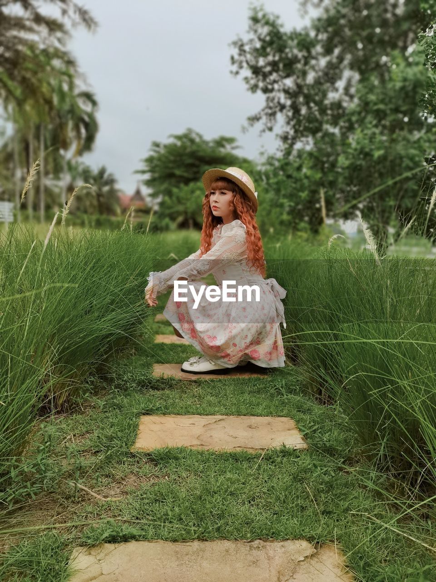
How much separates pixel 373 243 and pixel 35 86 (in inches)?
702

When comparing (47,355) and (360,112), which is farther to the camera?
(360,112)

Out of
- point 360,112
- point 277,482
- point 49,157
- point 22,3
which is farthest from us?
point 49,157

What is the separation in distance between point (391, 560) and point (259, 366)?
2.08 m

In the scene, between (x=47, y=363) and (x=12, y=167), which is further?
(x=12, y=167)

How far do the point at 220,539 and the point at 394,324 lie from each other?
101cm

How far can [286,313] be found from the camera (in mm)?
3629

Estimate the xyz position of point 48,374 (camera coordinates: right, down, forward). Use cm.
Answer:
(-83, 41, 245)

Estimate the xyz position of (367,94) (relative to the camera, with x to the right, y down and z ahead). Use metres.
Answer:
(2.79, -3.66, 9.29)

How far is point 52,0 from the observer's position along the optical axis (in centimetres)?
1555

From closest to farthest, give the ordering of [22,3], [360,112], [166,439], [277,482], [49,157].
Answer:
[277,482], [166,439], [360,112], [22,3], [49,157]

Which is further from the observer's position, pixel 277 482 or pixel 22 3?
pixel 22 3

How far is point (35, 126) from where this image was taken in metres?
36.2

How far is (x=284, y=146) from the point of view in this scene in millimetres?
10414

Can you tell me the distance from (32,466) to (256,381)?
63.1 inches

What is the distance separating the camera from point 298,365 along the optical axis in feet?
11.5

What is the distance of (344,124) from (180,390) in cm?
888

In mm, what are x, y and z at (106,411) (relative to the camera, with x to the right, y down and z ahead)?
(-558, 606, 2502)

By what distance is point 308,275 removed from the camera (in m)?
3.49

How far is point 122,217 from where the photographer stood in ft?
24.6

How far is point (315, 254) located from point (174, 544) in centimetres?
274

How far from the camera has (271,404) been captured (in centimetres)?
269

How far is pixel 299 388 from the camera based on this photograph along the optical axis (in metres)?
2.96
